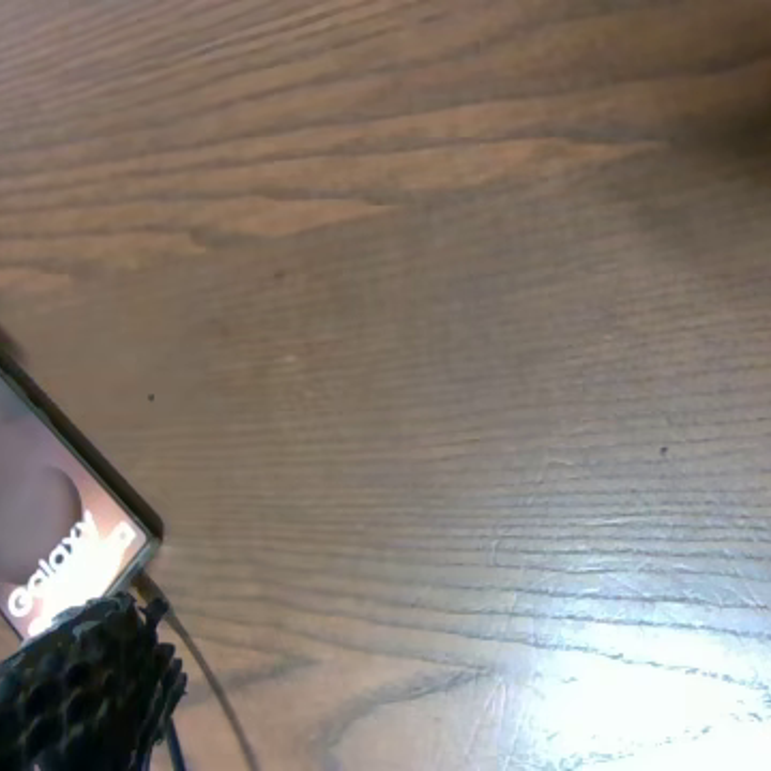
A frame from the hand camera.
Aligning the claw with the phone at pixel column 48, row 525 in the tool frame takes 8.2 inches left and 5.2 inches down.
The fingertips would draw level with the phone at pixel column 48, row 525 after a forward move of 8.0 inches.
